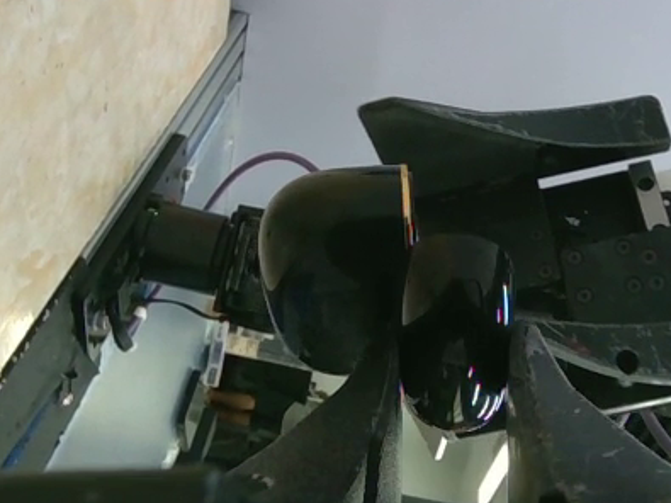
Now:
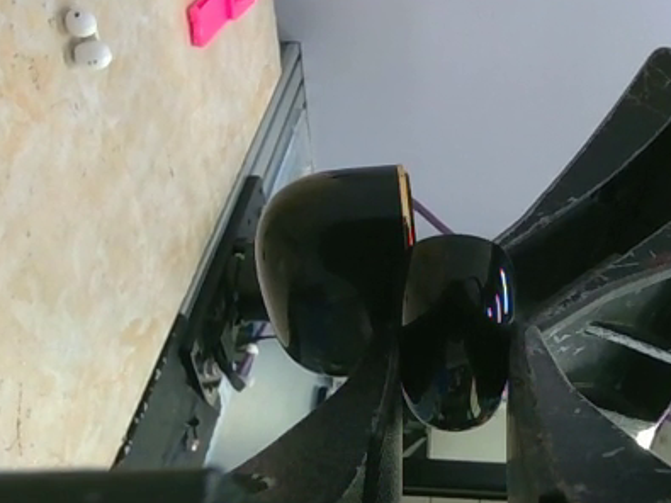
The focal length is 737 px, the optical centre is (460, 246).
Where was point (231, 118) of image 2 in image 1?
[172, 69]
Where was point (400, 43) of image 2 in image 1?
[350, 37]
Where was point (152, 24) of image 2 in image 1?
out of view
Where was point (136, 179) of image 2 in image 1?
[71, 103]
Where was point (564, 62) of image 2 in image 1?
[506, 91]
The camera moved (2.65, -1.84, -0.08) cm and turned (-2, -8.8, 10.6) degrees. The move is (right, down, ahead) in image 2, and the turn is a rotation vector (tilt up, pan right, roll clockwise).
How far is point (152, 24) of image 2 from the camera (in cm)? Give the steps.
In image 1: out of view, so can't triangulate
Depth by eye ~ 42.1 cm
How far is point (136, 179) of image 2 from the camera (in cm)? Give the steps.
In image 1: (71, 103)
Lens distortion: small
With the camera's turn undone = (71, 103) rotated by (2, 8.8, -10.6) degrees = (183, 146)
Shift in x = 183 - 136 = 47 px
Pixels from centre = 183 - 460 = -277 px
Depth = (focal length * move right - pixels from centre * move ahead) / shift = (737 * 2.65 - (-277) * (-0.08)) / 47 = (1953.05 - 22.16) / 47 = 1930.89 / 47 = 41.1 cm
